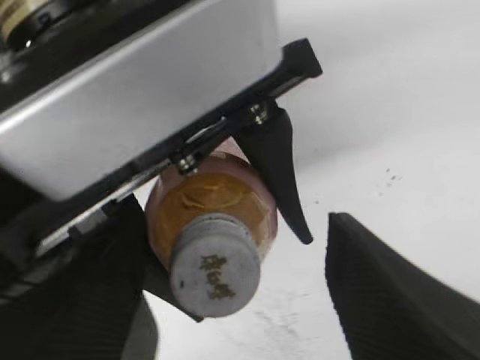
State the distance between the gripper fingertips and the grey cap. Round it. Around 1 centimetre
